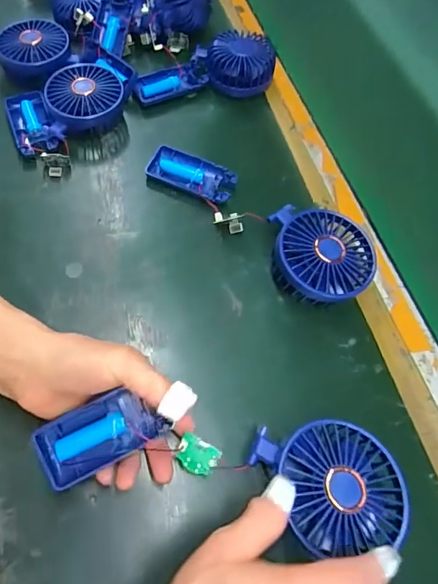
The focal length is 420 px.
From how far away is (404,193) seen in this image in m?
0.674

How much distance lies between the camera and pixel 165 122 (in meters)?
0.487

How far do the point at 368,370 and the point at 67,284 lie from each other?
278mm

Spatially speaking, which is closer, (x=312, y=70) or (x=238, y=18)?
(x=238, y=18)

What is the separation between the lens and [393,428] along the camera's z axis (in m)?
0.384

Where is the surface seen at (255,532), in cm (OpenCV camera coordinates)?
(1.8, 13.5, 26.7)

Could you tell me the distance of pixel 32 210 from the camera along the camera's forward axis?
404 mm

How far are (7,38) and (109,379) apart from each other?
441 mm

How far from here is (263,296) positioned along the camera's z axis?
411 mm

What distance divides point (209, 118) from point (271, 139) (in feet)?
0.262

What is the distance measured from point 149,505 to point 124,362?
4.99 inches

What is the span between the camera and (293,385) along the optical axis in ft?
1.266

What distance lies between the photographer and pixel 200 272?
0.403 meters

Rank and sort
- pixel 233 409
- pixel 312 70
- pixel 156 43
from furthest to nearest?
pixel 312 70 → pixel 156 43 → pixel 233 409

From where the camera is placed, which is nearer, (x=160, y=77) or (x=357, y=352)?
(x=357, y=352)

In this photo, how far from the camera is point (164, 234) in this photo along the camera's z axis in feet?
1.363

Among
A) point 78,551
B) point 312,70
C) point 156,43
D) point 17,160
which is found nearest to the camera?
point 78,551

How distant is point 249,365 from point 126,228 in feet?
0.578

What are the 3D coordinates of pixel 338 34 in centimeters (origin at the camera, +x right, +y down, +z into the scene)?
(21.0, -46.1, 73.0)

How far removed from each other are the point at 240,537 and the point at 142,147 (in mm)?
389

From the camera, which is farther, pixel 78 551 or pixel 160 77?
pixel 160 77

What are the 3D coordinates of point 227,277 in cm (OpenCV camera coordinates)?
(0.6, -1.6, 40.7)

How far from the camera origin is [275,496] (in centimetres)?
28.2
